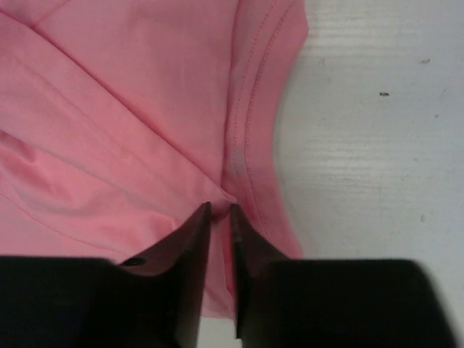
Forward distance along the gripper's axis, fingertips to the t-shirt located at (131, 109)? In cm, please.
5.1
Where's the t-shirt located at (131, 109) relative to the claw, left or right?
left
